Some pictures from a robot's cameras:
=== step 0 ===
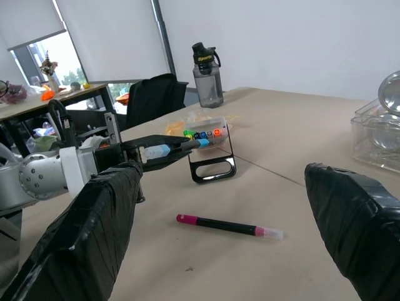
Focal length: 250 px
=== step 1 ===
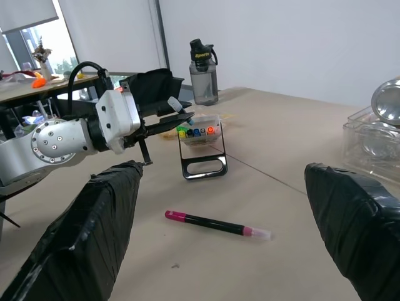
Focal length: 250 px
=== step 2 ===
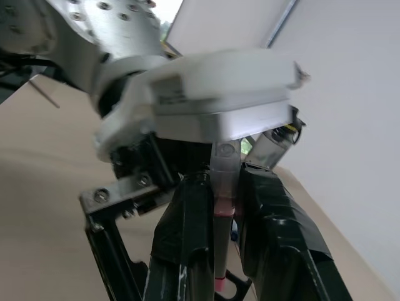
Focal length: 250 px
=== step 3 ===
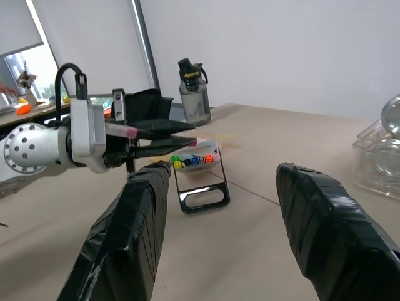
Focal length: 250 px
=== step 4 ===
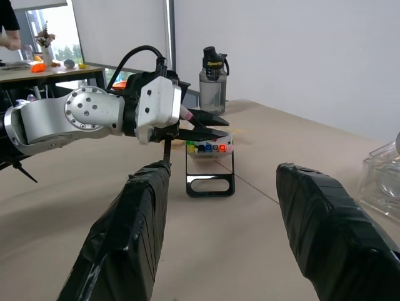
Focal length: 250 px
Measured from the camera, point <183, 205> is 36.8 centimeters away.
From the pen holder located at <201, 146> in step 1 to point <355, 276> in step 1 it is 41.4 centimeters.
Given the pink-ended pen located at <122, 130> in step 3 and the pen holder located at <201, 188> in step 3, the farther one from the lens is the pen holder.
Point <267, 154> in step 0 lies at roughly 44.6 centimeters from the camera.
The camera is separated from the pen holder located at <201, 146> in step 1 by 48.0 centimeters.
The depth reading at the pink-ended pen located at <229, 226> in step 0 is 30.5 centimeters.
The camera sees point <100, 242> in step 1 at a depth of 6.4 centimeters.
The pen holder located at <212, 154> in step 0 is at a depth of 45.7 centimeters.
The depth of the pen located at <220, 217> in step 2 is 8.5 centimeters.
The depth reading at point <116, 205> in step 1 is 7.4 centimeters.
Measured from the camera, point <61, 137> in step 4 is 29.1 centimeters away.
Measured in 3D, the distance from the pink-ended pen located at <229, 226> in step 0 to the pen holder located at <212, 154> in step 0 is 17.5 centimeters.
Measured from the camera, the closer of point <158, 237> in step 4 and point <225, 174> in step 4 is point <158, 237> in step 4.
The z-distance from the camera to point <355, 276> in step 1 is 6.9 centimeters.
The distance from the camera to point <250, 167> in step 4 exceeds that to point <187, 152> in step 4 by 7.4 centimeters.
